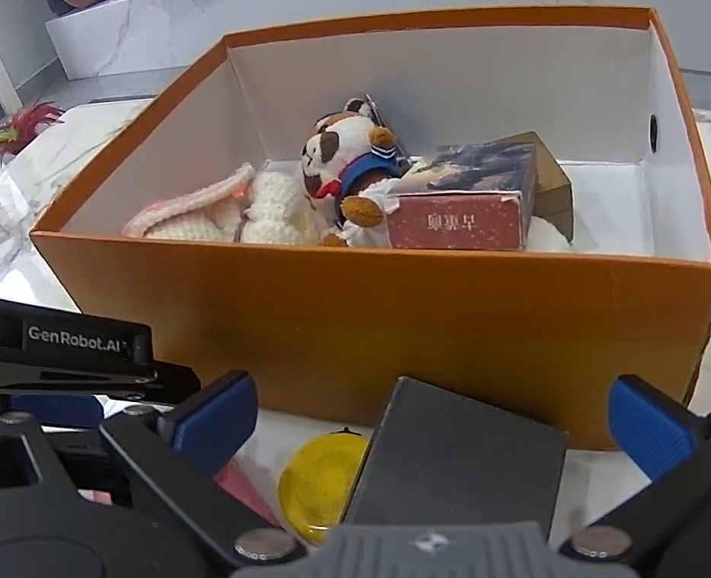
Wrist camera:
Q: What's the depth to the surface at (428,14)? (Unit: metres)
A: ~0.315 metres.
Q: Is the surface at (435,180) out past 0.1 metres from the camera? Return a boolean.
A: True
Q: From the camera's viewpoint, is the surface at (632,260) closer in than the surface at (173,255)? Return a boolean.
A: True
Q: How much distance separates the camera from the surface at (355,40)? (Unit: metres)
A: ~0.345 metres.
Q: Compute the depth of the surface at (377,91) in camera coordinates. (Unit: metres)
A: ~0.368 metres.
